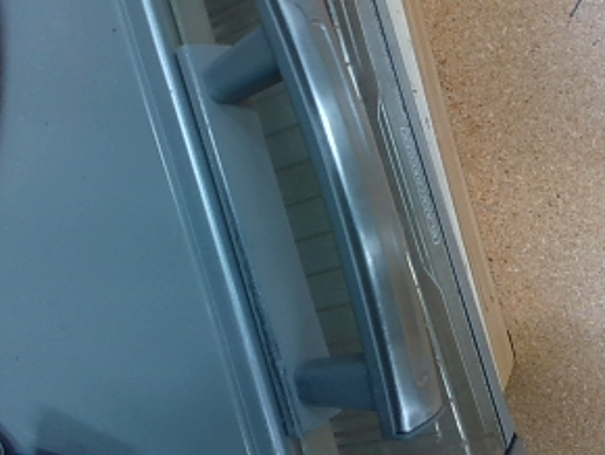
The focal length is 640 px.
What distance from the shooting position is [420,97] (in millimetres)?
339

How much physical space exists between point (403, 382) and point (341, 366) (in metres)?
0.02

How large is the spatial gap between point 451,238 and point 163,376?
0.18 meters

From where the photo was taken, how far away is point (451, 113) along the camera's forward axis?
0.41m

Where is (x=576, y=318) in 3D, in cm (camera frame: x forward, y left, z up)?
(39.4, -17.0, -5.6)

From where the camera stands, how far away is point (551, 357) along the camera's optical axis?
15.84 inches

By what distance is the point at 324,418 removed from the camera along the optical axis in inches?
8.37

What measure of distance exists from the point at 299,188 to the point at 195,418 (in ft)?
0.41

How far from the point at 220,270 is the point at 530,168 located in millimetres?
259

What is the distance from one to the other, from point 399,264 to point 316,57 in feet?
0.20

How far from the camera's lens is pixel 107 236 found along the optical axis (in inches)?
8.64

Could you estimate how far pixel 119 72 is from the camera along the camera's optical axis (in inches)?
8.16

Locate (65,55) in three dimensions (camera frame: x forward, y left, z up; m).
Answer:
(0.214, 0.078, 0.057)

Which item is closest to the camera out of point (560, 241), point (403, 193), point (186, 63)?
point (186, 63)

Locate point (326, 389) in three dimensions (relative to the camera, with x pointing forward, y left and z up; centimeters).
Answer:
(19.8, -0.7, -5.0)

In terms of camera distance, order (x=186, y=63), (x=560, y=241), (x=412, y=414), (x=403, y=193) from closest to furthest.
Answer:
(x=412, y=414), (x=186, y=63), (x=403, y=193), (x=560, y=241)

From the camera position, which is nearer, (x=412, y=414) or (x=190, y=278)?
(x=412, y=414)

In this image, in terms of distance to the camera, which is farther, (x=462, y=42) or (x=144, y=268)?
(x=462, y=42)

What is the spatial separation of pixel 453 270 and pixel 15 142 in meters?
0.22

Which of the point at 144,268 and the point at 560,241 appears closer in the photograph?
the point at 144,268

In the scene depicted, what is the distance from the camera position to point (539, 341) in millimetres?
404

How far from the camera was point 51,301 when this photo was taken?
233 mm

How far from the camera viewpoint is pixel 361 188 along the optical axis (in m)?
0.17
